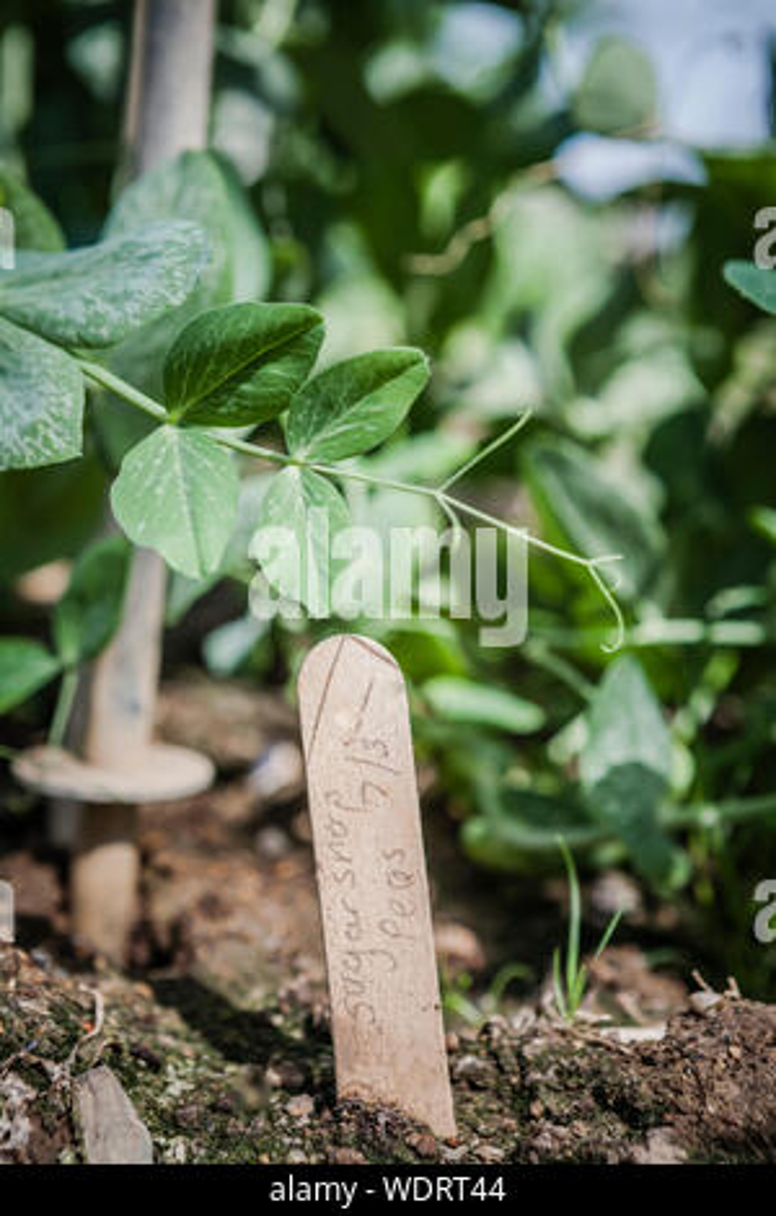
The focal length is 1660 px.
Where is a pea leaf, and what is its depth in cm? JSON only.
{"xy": [226, 247], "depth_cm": 31.8}
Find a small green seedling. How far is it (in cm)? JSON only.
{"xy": [572, 966], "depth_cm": 31.1}
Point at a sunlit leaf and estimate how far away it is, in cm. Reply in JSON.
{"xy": [179, 498], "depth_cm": 26.6}
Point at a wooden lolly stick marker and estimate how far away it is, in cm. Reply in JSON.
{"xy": [373, 883], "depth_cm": 28.4}
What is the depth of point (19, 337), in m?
0.271
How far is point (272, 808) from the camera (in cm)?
43.2
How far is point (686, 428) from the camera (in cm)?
40.9
